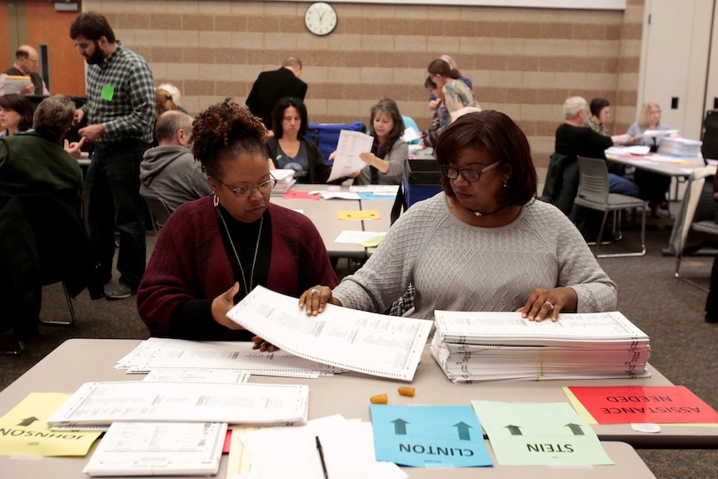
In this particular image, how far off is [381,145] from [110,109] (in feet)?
5.90

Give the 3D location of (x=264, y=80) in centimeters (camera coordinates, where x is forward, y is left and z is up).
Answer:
(598, 82, 137)

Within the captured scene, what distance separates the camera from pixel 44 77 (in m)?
8.34

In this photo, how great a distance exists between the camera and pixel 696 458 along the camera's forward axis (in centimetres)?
266

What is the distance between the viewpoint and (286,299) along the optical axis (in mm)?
1704

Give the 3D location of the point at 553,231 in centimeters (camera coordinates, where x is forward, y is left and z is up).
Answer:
(190, -53, 2)

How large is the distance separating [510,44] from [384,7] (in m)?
1.53

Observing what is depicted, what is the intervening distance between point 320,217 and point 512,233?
1.79 m

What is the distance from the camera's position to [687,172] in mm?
5629

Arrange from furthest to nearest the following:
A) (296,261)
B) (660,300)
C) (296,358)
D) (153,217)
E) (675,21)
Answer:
(675,21)
(660,300)
(153,217)
(296,261)
(296,358)

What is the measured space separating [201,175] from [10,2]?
20.0 ft

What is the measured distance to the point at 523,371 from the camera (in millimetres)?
1530

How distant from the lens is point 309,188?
15.0 feet

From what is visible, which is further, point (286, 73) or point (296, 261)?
point (286, 73)

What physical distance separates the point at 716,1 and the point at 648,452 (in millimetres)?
6789

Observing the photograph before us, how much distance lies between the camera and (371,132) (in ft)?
17.0

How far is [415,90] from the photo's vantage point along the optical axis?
26.9 feet

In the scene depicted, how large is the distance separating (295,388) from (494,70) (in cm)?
733

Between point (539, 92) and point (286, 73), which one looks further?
point (539, 92)

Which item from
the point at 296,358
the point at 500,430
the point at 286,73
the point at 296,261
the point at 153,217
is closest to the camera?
the point at 500,430

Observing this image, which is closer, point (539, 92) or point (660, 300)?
point (660, 300)

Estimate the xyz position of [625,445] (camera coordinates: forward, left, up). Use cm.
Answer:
(129, -49, -38)

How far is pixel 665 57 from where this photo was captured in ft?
26.1
